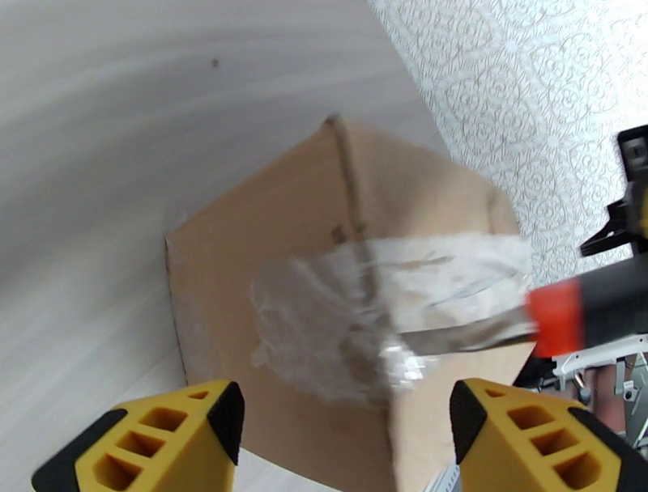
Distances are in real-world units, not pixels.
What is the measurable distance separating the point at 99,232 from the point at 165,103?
116 mm

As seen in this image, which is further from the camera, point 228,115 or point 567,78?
point 567,78

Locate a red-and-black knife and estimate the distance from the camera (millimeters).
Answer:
(583, 311), 63 millimeters

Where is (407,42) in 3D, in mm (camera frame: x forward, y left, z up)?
(633, -144, 411)

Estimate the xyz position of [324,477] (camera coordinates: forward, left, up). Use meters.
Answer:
(0.110, 0.006, -0.098)

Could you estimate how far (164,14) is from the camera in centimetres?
23.0

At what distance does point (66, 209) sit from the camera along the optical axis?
0.513 feet

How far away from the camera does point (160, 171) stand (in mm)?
215

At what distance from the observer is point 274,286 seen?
12.3 centimetres

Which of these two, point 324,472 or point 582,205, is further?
point 582,205

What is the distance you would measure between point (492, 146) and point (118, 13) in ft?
2.279

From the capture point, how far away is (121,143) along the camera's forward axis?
0.635 feet

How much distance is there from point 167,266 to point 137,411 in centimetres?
16.1

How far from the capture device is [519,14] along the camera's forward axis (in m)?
0.486

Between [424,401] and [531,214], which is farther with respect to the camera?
[531,214]

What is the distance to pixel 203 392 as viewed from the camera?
7.7 cm

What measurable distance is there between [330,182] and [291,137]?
9.16 inches

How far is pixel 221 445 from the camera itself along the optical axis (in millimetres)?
72
